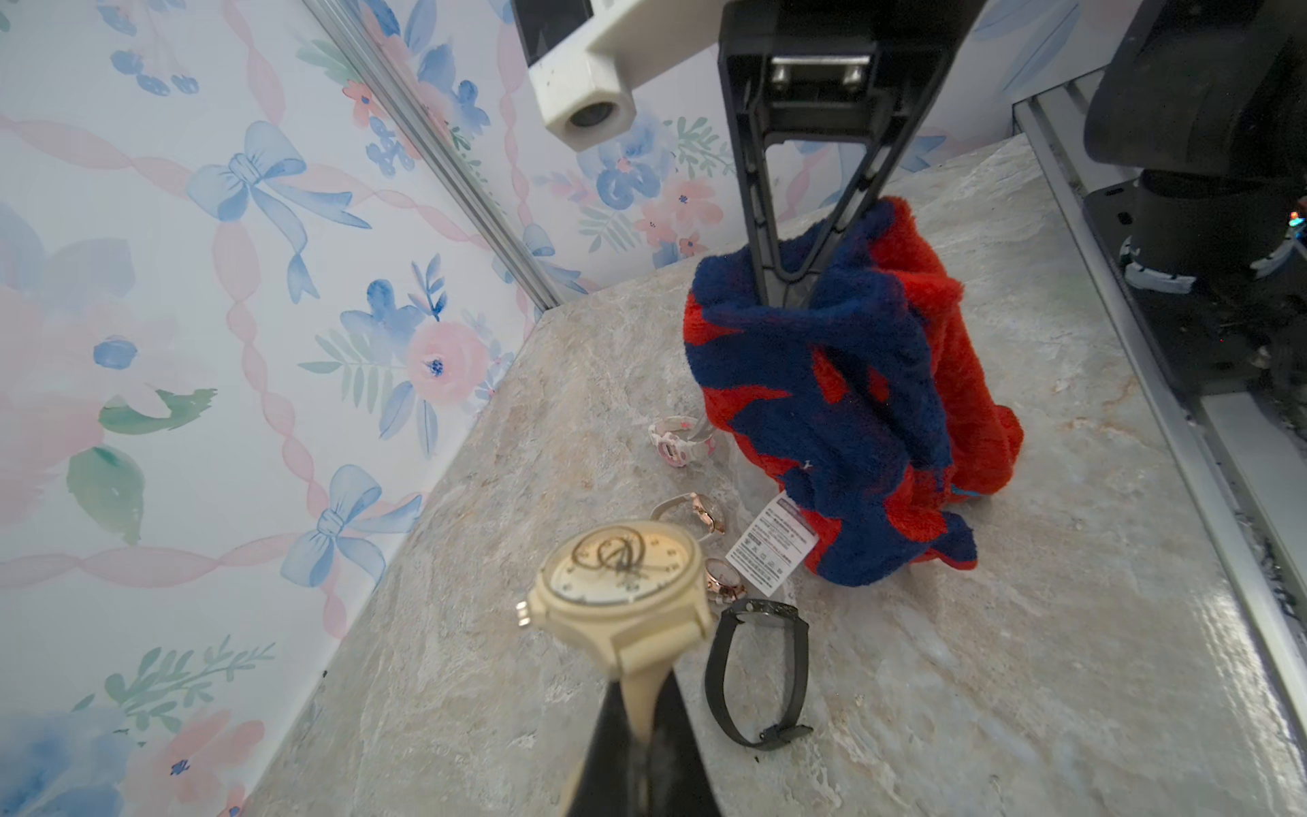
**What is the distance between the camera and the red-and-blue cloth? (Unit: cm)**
16.7

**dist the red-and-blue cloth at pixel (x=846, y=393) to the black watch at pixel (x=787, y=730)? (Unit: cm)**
18.0

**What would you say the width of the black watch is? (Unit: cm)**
6.1

